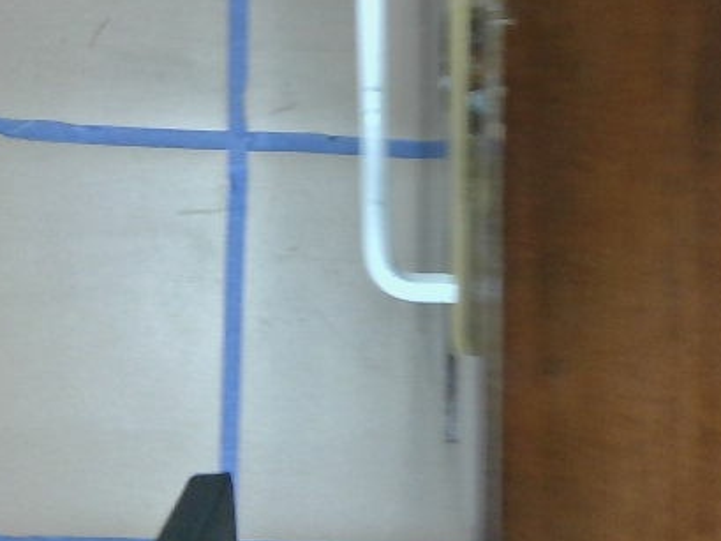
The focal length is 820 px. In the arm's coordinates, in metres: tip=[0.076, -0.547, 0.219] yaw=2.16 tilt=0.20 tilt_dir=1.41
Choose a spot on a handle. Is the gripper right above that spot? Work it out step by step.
Handle: pixel (376, 51)
Where the gripper would land: (369, 203)
Offset right in the image: about 0.005 m
Offset up in the image: about 0.069 m
Image right, in the arm's axes = (cos(yaw), sin(yaw)) = (cos(2.16), sin(2.16)) = (-0.556, 0.831)
Image up, in the arm's axes = (-sin(yaw), cos(yaw)) = (-0.831, -0.556)
Move = offset right * image right + offset up * image up = 0.005 * (-0.556, 0.831) + 0.069 * (-0.831, -0.556) = (-0.060, -0.034) m
New position = tip + move = (0.076, -0.547) + (-0.060, -0.034) = (0.016, -0.581) m
Distance to move = sqrt((-0.060)^2 + (-0.034)^2) = 0.069 m
Lined up (within 0.02 m)? 0.069 >= 0.02, so no
